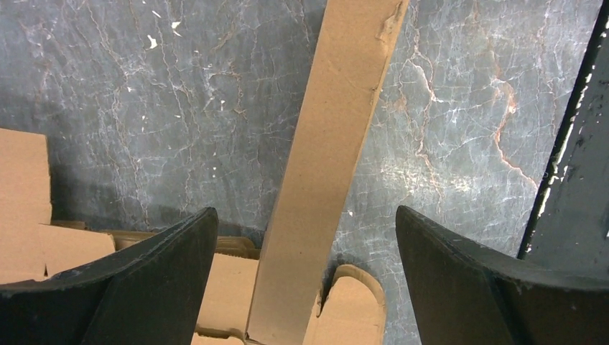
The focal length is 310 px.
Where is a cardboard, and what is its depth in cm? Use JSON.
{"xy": [362, 21], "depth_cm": 12.0}
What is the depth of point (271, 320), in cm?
16.0
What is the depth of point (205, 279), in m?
0.13
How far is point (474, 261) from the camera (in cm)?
8.1
